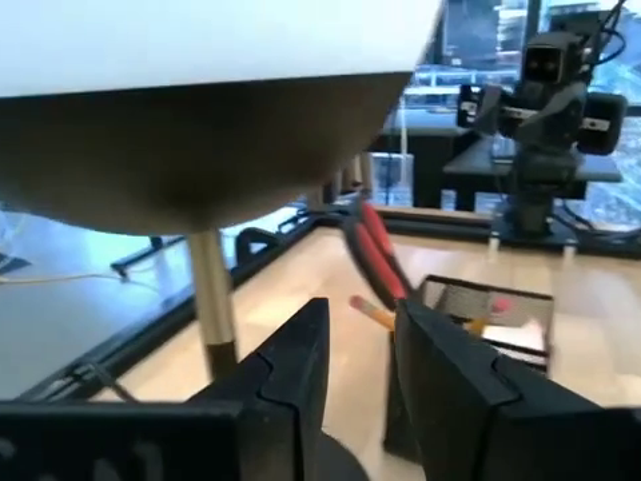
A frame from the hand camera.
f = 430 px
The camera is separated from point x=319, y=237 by 0.759 m.
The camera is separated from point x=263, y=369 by 0.068 m.
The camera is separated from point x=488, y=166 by 0.987 m.
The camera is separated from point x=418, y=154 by 1.015 m.
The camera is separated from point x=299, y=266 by 0.647 m.
